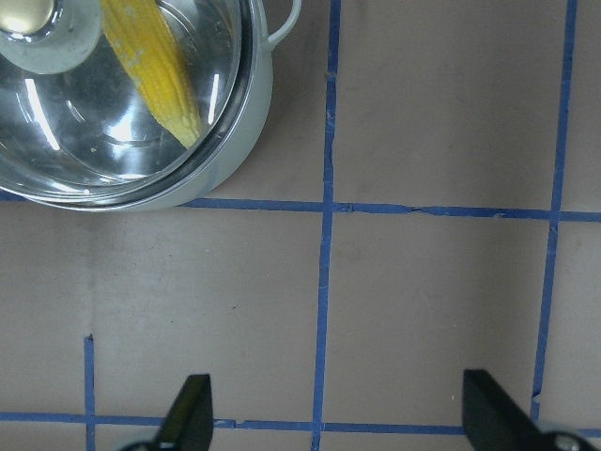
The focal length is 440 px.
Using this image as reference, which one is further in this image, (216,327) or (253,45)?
(216,327)

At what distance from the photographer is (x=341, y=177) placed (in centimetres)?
44.5

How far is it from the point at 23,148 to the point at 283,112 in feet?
0.748

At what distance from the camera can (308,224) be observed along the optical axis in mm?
449

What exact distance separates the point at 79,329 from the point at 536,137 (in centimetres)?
51.3

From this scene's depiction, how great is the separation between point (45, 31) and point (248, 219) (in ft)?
0.809

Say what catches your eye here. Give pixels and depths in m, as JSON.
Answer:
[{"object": "lid", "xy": [113, 131], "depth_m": 0.401}, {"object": "corn", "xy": [155, 66], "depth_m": 0.341}]

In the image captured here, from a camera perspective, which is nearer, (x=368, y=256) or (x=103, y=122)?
(x=103, y=122)

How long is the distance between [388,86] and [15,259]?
421mm

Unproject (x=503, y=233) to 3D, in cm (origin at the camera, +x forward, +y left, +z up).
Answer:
(45.2, -20.8, -0.8)

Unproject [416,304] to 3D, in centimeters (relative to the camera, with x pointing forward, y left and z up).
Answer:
(45.9, -12.0, -8.3)

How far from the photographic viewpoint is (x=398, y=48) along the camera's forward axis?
0.433 m

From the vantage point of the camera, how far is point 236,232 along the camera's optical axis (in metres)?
0.450

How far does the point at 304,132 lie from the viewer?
17.31 inches

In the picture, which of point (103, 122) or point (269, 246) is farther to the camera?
point (269, 246)

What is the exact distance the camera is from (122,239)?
1.476 feet

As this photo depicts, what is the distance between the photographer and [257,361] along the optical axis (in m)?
0.463

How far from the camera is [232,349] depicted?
462 mm
